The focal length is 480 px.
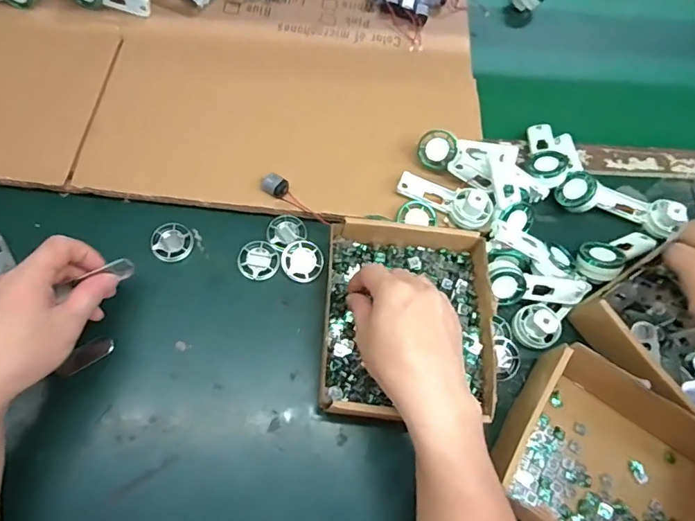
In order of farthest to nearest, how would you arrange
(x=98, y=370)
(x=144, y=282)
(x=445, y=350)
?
(x=144, y=282) > (x=98, y=370) > (x=445, y=350)

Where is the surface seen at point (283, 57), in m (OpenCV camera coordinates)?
(-0.079, -0.248, 0.576)

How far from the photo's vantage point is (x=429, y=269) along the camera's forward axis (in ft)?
1.511

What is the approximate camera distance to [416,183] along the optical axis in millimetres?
495

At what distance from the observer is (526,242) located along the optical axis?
47.0cm

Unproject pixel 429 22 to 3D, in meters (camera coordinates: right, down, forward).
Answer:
(0.104, -0.305, 0.622)

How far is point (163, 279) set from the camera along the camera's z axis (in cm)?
44.2

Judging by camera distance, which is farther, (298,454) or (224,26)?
(224,26)

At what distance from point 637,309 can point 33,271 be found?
0.515m

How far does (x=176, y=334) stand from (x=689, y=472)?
0.463 meters

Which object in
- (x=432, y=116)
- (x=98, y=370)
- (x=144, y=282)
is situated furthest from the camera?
(x=432, y=116)

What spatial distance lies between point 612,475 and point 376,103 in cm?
44.2

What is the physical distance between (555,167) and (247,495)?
1.425ft

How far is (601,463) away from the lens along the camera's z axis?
1.421ft

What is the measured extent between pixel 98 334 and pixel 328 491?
24.2cm

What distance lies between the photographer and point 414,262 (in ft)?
1.504

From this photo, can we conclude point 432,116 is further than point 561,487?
Yes

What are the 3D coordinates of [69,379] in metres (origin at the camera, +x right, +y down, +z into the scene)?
(-0.237, 0.101, 0.385)

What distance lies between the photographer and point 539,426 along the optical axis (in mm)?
437

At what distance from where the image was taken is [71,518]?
35.2 cm

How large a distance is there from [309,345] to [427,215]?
17.2 centimetres

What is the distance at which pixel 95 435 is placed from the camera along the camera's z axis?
0.375 meters

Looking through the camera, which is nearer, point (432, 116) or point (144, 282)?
point (144, 282)
